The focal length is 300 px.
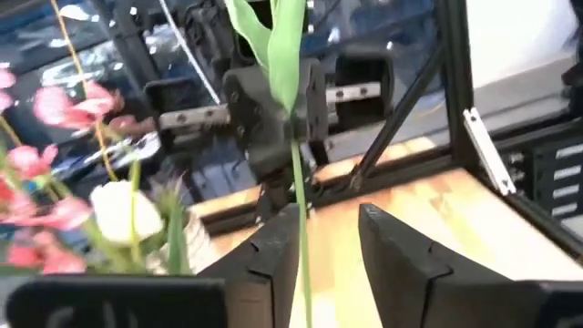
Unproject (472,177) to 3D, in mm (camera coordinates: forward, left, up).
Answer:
(536, -327, -19)

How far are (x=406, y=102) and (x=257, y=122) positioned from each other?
397 mm

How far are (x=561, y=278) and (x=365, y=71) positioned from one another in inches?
13.38

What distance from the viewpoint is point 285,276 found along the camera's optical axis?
0.07 metres

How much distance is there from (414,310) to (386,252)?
0.055ft

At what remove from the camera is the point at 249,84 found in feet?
0.65

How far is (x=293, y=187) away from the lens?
599 mm

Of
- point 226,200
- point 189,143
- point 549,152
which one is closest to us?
point 189,143

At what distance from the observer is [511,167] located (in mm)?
567

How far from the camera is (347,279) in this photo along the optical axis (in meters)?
0.42

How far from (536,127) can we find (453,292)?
0.69 metres

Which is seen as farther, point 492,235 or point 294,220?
point 492,235

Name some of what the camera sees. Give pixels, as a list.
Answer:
- hanging stem (300,192)

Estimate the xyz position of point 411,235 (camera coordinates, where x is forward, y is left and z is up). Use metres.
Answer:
(0.077, -0.031, -0.018)

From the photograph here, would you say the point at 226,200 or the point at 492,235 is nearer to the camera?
the point at 492,235

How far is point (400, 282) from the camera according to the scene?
0.07 metres

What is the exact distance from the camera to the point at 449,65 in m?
0.48

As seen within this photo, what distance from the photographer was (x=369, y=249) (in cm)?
9.1
